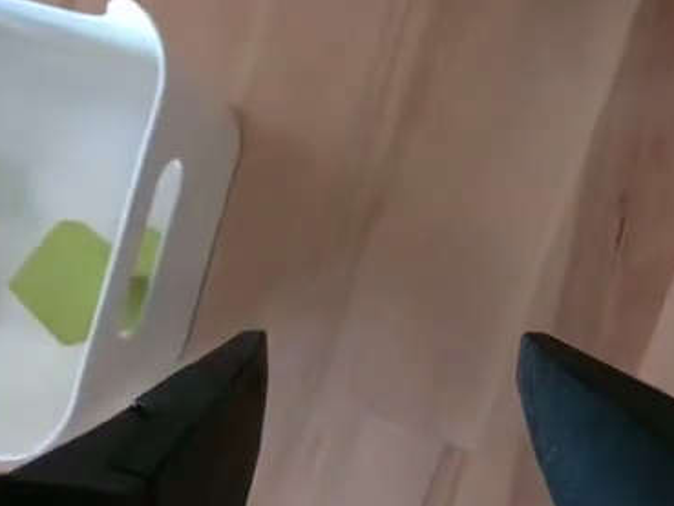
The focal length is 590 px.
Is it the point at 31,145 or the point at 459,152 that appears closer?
the point at 459,152

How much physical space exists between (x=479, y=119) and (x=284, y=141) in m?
0.076

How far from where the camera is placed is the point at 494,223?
21.9 cm

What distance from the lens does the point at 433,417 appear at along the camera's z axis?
0.223 metres

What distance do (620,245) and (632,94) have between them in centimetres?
5.5

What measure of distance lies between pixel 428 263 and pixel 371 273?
0.022m

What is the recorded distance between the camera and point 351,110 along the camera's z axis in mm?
231

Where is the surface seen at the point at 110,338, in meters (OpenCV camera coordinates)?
(-0.067, 0.026, 0.177)

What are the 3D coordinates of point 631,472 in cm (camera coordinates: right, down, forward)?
(3.7, 2.8, 7.3)

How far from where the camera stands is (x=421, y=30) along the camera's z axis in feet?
0.743

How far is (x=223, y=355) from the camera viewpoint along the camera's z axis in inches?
3.61

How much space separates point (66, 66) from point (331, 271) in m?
0.146

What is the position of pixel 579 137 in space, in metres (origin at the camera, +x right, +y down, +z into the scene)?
(0.089, -0.042, 0.214)

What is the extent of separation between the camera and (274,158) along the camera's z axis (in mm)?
238

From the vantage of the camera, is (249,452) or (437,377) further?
(437,377)

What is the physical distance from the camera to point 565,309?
214 millimetres

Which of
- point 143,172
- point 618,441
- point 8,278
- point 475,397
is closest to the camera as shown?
point 618,441

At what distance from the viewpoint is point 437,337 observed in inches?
8.78

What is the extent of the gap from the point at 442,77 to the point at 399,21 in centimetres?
2.8

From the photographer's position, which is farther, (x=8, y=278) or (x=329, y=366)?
(x=8, y=278)

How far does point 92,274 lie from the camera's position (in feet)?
0.803

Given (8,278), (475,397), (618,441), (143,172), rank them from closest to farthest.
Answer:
(618,441) < (143,172) < (475,397) < (8,278)

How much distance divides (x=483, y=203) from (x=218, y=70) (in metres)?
0.120
